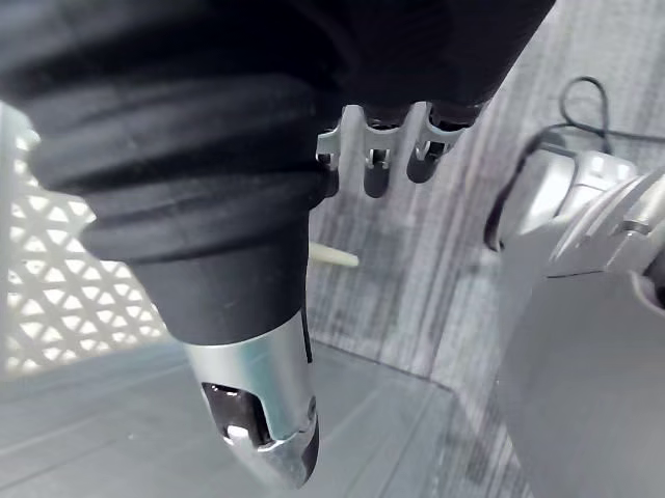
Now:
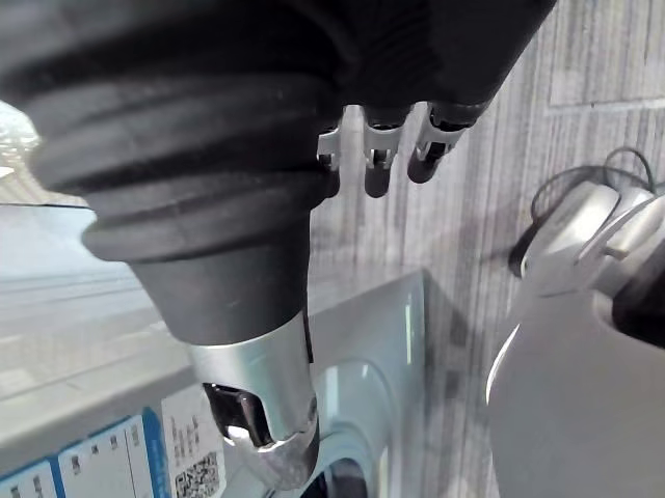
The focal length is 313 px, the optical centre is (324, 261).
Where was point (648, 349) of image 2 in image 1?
out of view
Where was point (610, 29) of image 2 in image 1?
out of view
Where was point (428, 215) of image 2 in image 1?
[455, 342]
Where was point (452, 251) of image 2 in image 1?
[474, 388]
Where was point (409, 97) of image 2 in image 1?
on the gripper
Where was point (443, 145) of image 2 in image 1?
on the gripper
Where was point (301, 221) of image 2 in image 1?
on the gripper
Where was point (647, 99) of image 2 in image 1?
out of view
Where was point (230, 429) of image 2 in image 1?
on the gripper
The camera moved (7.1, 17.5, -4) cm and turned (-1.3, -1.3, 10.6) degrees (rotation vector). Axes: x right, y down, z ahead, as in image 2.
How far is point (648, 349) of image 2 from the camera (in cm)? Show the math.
Same point in image 1: out of view, so can't triangulate
Depth by eye: about 9.4 cm
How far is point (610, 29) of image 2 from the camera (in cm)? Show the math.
Same point in image 1: out of view, so can't triangulate
Depth by eye: about 44.8 cm
